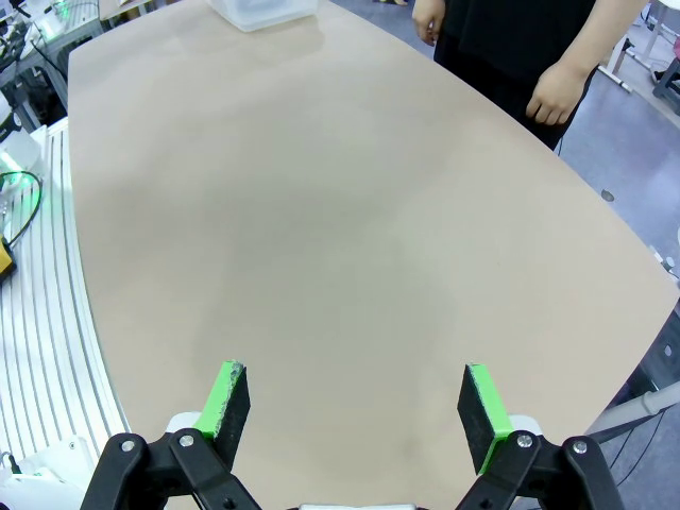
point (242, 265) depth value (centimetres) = 37.8
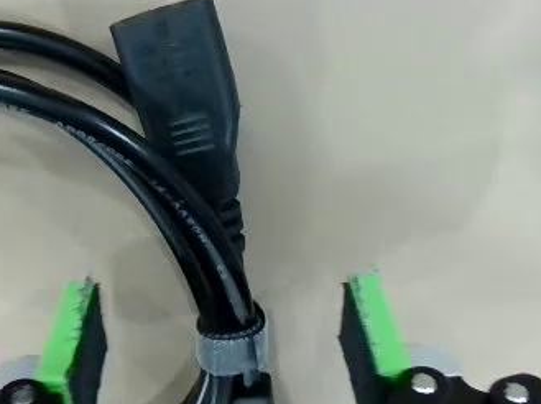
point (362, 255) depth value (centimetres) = 17.1
